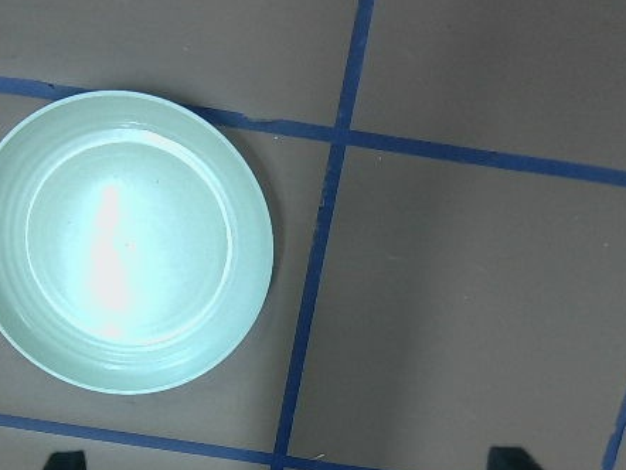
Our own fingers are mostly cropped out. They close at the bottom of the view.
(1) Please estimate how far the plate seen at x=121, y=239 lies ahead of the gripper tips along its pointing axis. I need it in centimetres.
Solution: 29.3 centimetres.
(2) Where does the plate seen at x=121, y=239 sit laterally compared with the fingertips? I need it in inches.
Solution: 3.8 inches left or so.
